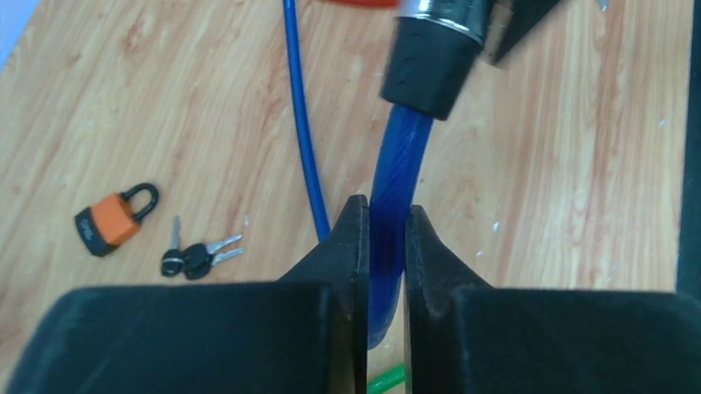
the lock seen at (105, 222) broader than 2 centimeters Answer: Yes.
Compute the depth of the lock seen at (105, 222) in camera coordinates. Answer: 15.3 inches.
